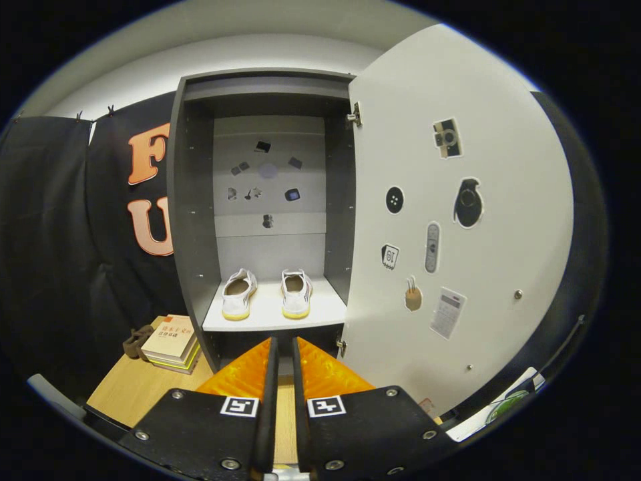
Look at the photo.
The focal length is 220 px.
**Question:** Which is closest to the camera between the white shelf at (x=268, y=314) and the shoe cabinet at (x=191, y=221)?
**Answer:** I'd say the shoe cabinet.

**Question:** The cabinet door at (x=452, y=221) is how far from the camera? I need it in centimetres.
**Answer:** Around 18.7 cm.

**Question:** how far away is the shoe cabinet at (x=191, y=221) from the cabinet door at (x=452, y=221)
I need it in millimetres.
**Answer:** approx 432 mm

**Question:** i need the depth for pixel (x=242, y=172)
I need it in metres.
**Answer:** About 0.597 m.

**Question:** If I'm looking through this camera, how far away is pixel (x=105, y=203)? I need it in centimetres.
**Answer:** I'd say 60.8 cm.

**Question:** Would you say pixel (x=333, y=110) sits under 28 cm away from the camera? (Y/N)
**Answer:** N.

